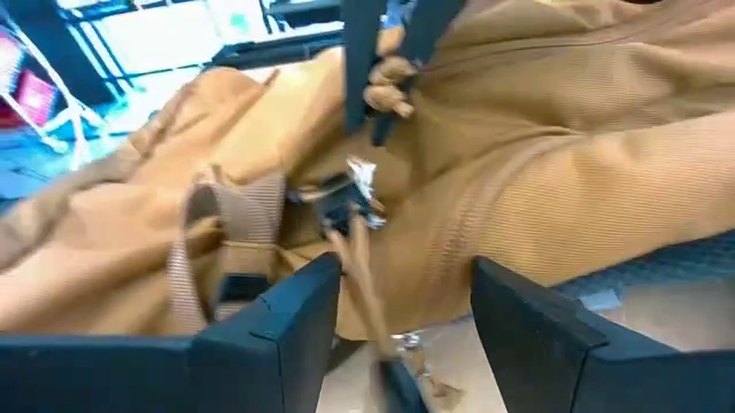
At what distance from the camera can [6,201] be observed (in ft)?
7.363

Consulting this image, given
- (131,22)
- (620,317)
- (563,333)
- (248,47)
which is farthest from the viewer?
(131,22)

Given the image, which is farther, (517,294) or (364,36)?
(364,36)

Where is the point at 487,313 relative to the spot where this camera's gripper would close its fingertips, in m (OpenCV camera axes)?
(0.019, 0.007, -0.018)

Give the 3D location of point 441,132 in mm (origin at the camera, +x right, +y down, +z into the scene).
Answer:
(28, -30, 146)

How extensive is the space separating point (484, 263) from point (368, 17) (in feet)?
0.284

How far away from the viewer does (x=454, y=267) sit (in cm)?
11.8

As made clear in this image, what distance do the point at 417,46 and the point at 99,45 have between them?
372.5cm

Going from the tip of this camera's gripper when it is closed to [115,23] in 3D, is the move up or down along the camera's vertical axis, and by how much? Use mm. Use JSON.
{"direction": "up", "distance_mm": 1436}

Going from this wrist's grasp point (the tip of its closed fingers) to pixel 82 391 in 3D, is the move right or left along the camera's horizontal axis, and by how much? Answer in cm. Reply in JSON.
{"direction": "left", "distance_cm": 3.8}

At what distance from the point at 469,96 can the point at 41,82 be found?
3.845 meters

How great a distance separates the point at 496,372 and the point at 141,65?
3.665 meters

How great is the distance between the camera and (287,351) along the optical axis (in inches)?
2.41

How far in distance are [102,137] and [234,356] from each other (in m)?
3.498

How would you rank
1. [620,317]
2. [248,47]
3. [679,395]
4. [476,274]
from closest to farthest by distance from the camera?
1. [679,395]
2. [476,274]
3. [620,317]
4. [248,47]

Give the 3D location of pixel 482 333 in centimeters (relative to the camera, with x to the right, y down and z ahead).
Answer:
(2.9, 3.2, 9.5)

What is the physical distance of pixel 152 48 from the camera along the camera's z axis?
113.92 inches

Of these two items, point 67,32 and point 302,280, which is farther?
point 67,32

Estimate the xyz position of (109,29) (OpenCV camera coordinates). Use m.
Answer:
(-2.001, -1.387, 2.818)

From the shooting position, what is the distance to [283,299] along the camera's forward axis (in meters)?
0.074

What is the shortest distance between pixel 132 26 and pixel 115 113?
28.16 inches

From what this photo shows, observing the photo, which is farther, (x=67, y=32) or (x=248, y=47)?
(x=67, y=32)

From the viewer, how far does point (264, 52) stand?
0.620m

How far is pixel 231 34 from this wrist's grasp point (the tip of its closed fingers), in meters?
3.179

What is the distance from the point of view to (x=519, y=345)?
0.252 feet

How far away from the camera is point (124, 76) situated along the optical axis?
9.999 ft

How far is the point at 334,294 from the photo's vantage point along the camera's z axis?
0.098m
